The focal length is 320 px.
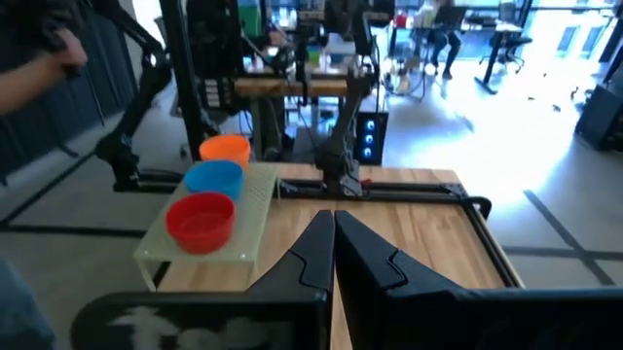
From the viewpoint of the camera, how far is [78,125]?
302.9 cm

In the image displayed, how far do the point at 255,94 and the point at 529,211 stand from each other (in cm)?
199.3

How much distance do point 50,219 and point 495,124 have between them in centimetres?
406.4

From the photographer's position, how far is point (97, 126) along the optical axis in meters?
3.256

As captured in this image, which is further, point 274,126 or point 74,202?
point 74,202

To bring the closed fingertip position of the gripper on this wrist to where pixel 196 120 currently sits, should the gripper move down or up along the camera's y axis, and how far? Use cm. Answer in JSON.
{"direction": "up", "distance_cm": 15.3}

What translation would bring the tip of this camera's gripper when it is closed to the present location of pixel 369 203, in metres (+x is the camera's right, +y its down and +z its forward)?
(0.158, 0.065, 0.785)

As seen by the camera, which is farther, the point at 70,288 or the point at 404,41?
the point at 404,41

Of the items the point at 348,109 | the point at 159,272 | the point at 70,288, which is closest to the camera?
the point at 159,272

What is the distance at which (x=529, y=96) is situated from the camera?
4.036 meters

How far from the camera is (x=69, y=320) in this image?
1.474 metres

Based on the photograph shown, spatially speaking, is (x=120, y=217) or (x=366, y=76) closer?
(x=366, y=76)

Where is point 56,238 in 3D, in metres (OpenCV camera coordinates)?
(-1.558, 0.401, 1.938)

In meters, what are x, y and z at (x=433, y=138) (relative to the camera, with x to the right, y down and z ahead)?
(1.231, -0.351, 3.142)

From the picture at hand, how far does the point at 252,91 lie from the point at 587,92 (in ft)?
14.439

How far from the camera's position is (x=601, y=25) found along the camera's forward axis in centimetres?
413.0

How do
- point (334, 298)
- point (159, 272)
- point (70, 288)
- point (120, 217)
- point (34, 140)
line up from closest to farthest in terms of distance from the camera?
point (334, 298) < point (159, 272) < point (70, 288) < point (120, 217) < point (34, 140)

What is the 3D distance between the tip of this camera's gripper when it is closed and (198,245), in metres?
0.472

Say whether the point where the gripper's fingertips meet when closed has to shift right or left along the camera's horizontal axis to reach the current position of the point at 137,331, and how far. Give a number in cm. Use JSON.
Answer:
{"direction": "left", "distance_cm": 2.9}

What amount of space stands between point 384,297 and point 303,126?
3004 mm

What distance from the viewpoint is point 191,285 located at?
2.165 feet

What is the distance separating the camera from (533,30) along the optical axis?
4.303m

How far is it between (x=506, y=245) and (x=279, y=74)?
1698 mm

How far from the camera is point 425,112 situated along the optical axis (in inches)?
145.94

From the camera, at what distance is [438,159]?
276.3cm

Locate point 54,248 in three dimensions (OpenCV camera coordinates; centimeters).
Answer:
(-152.4, 44.6, 187.4)

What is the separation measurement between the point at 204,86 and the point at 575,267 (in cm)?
237.7
